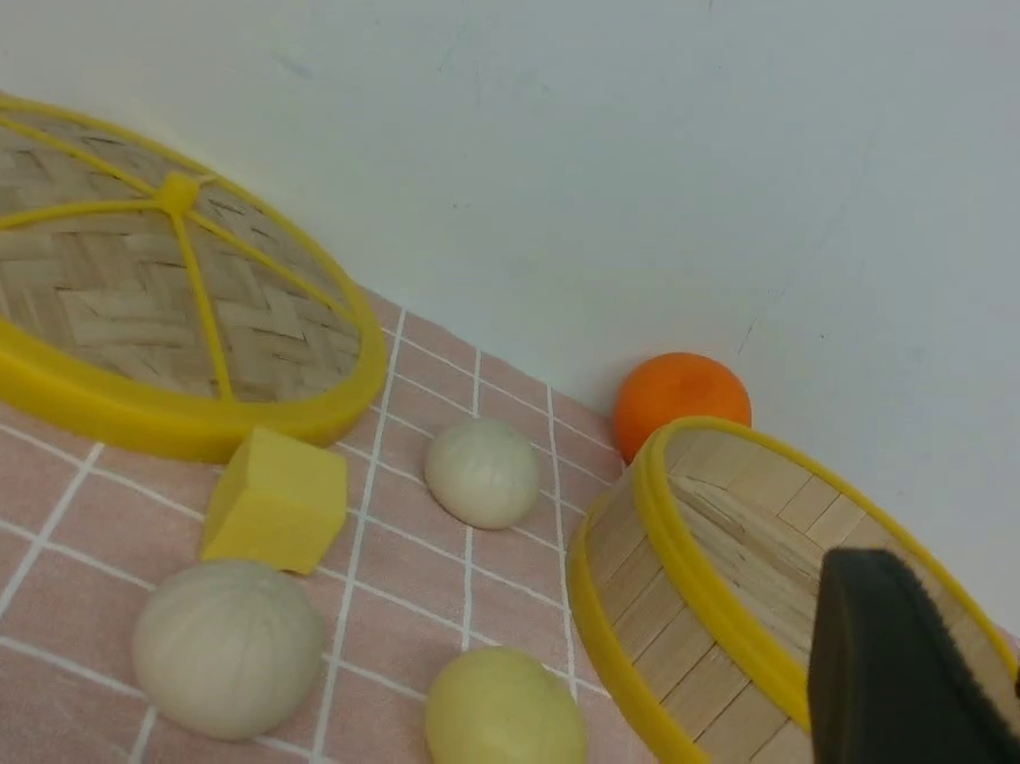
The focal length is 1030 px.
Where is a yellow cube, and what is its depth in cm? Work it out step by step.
Location: (275, 499)
Edges: (213, 491), (347, 513)
Apparent size = sqrt((347 - 213)^2 + (513 - 491)^2) = 136 px
Real size: about 4.9 cm
Distance from the camera = focal length * real size / apparent size = 1030 * 4.9 / 136 = 37.1 cm
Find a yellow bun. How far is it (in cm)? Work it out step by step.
Location: (504, 708)
Edges: (426, 705), (576, 705)
Apparent size = 576 - 426 = 150 px
Real size: about 5.0 cm
Distance from the camera = focal length * real size / apparent size = 1030 * 5.0 / 150 = 34.3 cm
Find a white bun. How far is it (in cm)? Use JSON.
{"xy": [226, 649], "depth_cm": 28.8}
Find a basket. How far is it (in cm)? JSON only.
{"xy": [627, 593], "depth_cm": 42.8}
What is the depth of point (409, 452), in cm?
47.8
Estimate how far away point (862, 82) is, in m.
0.545
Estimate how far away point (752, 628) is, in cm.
39.0
